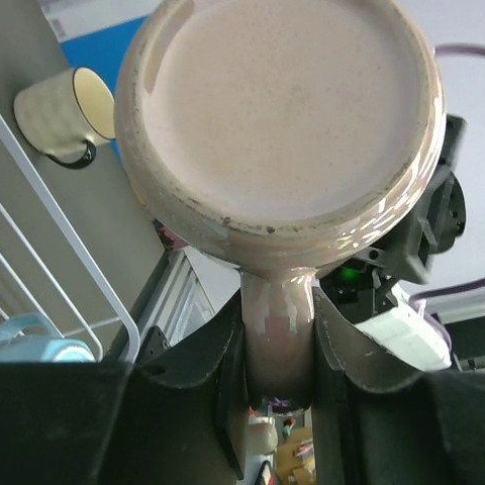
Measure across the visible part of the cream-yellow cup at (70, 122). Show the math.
Physical span ~ 10.2 cm
Edge pixels: (50, 77), (88, 163)
Apparent span = sqrt((88 - 50)**2 + (163 - 77)**2) = 94 px
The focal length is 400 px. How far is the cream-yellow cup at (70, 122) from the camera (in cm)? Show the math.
Depth = focal length * physical span / apparent span = 400 * 10.2 / 94 = 43.4 cm
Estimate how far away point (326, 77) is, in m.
0.102
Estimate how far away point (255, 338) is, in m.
0.110
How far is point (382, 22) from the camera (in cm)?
10.3
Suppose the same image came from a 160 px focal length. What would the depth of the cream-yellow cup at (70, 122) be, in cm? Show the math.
Depth = focal length * physical span / apparent span = 160 * 10.2 / 94 = 17.4 cm
